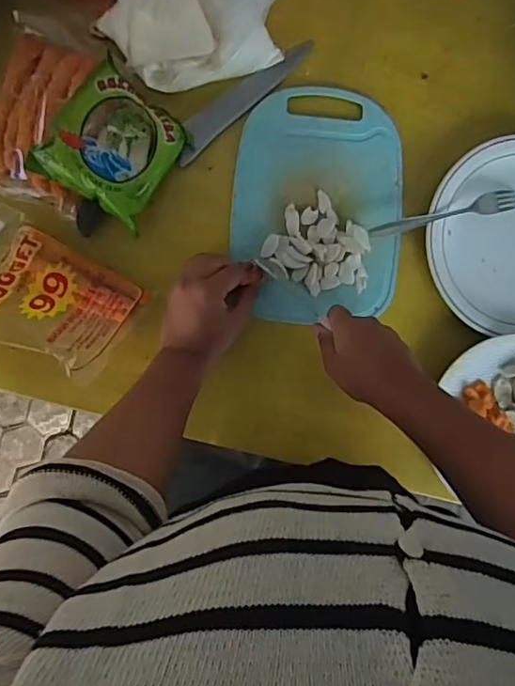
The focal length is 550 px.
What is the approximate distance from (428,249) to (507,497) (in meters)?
0.289

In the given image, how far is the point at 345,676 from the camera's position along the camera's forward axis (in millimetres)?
202

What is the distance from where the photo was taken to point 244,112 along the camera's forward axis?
1.949ft

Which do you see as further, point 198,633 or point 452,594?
point 452,594

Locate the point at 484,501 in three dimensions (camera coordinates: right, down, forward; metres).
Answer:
(0.179, 0.125, 0.421)

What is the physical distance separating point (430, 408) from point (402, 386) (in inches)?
1.33

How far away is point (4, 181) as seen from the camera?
57.1 centimetres

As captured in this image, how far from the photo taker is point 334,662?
0.206 metres

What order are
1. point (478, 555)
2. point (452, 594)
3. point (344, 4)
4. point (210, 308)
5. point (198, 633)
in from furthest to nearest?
point (344, 4) > point (210, 308) > point (478, 555) > point (452, 594) > point (198, 633)

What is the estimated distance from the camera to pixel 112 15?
0.562 m

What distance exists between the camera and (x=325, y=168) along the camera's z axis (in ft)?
1.966

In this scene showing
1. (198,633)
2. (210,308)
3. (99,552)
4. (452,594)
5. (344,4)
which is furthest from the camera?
(344,4)

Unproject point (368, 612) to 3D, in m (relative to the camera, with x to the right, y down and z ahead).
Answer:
(0.047, 0.113, 0.226)

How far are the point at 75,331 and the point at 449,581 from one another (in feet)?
1.380

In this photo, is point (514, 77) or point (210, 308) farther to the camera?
point (514, 77)

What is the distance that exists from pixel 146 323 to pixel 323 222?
0.719ft

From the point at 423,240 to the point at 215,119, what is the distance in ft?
0.839

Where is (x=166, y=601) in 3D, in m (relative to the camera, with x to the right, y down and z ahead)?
(-0.038, 0.110, 0.232)

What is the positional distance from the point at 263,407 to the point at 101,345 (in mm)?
183

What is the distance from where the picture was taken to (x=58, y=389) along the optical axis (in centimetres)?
58.6

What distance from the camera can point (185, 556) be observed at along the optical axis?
26.1 cm

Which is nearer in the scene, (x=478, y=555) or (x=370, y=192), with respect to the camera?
(x=478, y=555)

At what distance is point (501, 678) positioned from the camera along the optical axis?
0.200 metres
